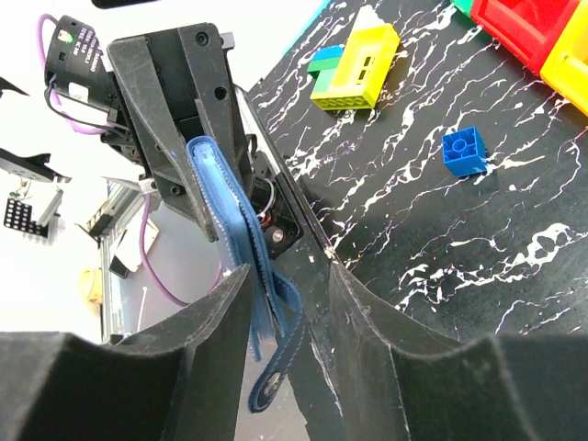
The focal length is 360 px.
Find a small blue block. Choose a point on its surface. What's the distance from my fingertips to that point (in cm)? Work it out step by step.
Where the fingertips would meet: pixel (290, 272), depth ~ 14.9 cm
Small blue block: pixel (464, 152), depth ~ 35.2 cm
Forward = object depth - fingertip depth = 35.2 - 14.9 = 20.3 cm
Right of the fingertips ~ 16.9 cm
Down from the fingertips ~ -9.0 cm
Total distance = sqrt(forward**2 + right**2 + down**2) = sqrt(20.3**2 + 16.9**2 + (-9.0)**2) = 27.9 cm
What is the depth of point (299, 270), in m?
0.497
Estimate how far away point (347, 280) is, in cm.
12.1
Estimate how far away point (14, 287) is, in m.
2.139
